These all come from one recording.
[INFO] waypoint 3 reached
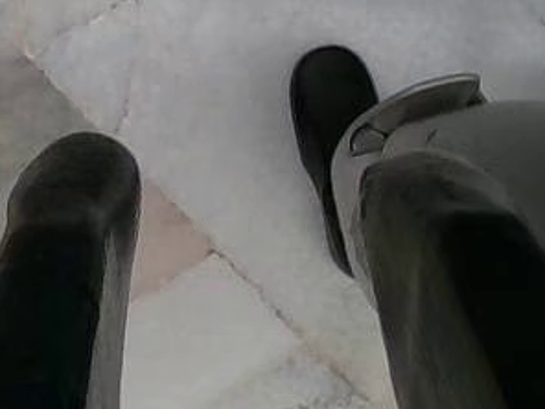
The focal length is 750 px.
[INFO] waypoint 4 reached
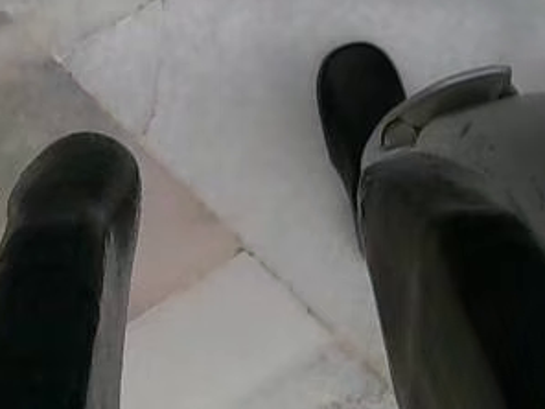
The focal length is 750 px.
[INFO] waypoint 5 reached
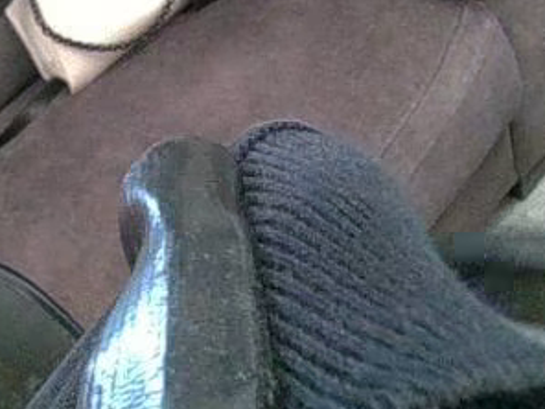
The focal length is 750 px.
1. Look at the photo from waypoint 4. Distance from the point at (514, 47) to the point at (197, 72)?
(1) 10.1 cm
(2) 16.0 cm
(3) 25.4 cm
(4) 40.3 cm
(3)
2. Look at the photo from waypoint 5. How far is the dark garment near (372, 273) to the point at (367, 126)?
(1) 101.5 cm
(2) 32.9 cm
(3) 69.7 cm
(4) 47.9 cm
(3)
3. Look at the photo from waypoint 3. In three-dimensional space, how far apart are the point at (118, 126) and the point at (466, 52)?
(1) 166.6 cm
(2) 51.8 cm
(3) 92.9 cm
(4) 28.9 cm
(4)
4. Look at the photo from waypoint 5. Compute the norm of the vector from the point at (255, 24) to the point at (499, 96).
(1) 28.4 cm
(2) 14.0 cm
(1)
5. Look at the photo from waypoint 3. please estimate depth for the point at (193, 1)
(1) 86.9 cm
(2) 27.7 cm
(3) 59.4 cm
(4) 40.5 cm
(3)
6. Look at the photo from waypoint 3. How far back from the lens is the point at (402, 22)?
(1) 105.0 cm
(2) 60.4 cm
(2)
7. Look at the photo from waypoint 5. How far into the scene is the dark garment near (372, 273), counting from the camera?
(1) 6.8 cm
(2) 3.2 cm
(1)
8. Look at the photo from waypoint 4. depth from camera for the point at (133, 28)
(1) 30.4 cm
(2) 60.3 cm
(2)
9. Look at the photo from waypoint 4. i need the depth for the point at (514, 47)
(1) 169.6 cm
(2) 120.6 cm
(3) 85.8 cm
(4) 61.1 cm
(4)
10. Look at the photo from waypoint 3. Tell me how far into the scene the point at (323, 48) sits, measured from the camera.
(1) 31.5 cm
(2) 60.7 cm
(2)
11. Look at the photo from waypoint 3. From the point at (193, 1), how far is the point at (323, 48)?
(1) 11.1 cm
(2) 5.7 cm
(1)
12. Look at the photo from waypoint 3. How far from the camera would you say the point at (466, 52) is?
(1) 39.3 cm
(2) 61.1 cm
(2)
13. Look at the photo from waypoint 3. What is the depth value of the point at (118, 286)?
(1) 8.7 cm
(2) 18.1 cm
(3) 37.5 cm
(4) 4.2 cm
(1)
